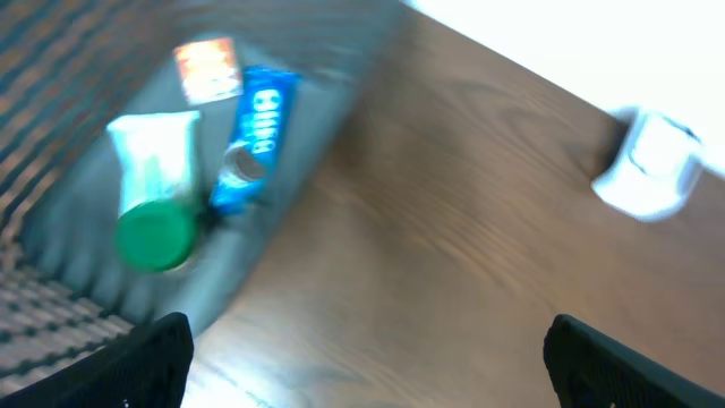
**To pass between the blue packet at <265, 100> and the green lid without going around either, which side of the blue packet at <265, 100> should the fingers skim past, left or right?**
left

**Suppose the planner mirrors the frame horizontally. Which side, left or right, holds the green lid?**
right

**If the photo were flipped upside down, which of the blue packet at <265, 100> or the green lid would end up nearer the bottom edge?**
the blue packet

